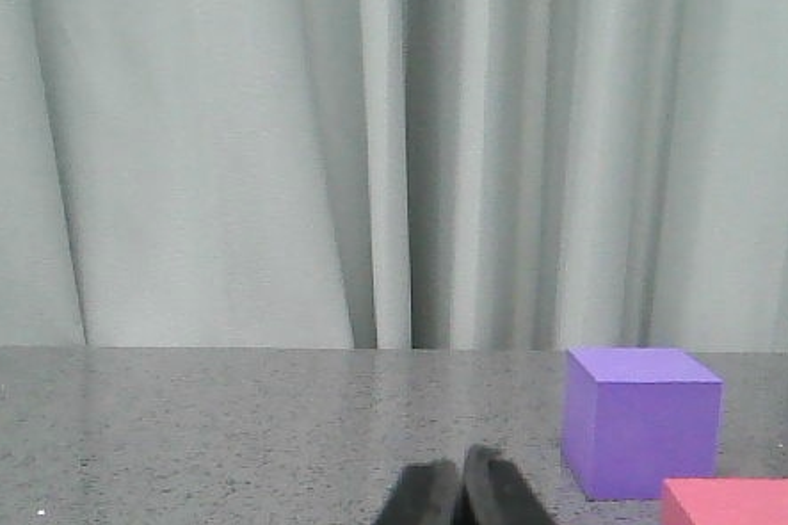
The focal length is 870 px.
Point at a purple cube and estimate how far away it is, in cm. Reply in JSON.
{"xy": [643, 419], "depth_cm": 41.1}
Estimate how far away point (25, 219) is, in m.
0.631
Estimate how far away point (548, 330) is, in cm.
70.5
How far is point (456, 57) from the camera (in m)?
0.649
